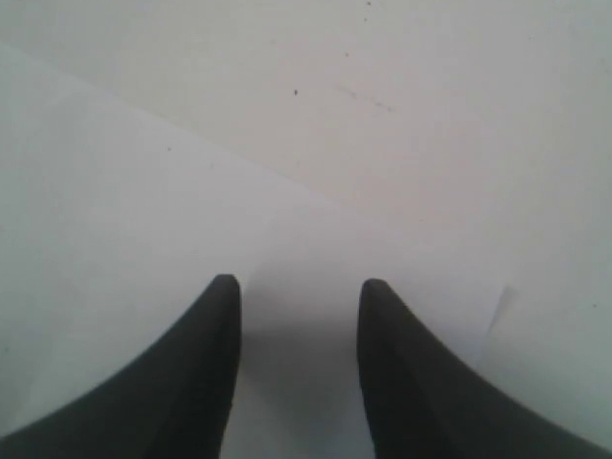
- Please determine whether pixel (552, 268) is closer to the camera than pixel (281, 58). True or false?
- True.
- Does the gap between the lens and pixel (305, 143) exceed 7.7 centimetres? True or false?
- True.
- What distance is pixel (599, 154) from the camera at?
- Approximately 15.3 centimetres.
- How far is it from pixel (599, 154) over to pixel (305, 143)?
- Approximately 9.3 centimetres.
- Tell me the distance from the viewpoint to pixel (552, 81).
- Approximately 16.1 centimetres.
- So how far away from us is pixel (41, 171) in this picture?
- Approximately 14.9 centimetres.
- I'd like the distance from the camera to pixel (356, 96).
- Approximately 15.9 centimetres.
- Pixel (552, 81) from pixel (41, 171), distance?
- Approximately 16.7 centimetres.
